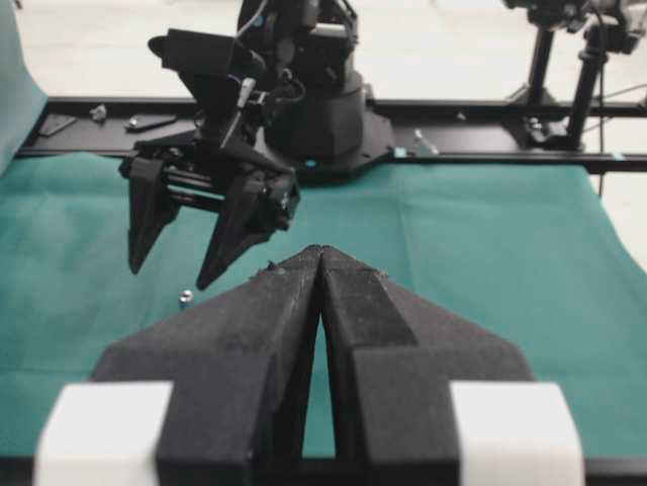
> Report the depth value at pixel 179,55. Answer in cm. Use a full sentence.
The distance from the camera to pixel 179,55 comes out to 43.0 cm.
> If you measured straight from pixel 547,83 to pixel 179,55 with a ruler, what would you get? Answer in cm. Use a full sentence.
Pixel 547,83 and pixel 179,55 sit about 61.7 cm from each other.
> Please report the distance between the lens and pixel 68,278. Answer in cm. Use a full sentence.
The z-distance from the camera to pixel 68,278 is 59.4 cm.
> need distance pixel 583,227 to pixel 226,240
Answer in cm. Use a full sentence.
In the real scene, pixel 583,227 and pixel 226,240 are separated by 40.9 cm, point to point.
